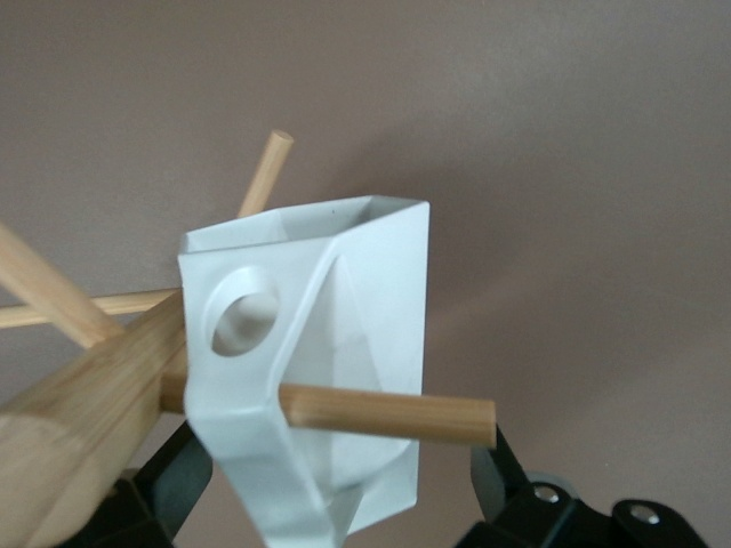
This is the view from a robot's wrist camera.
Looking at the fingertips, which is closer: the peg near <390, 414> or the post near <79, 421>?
the peg
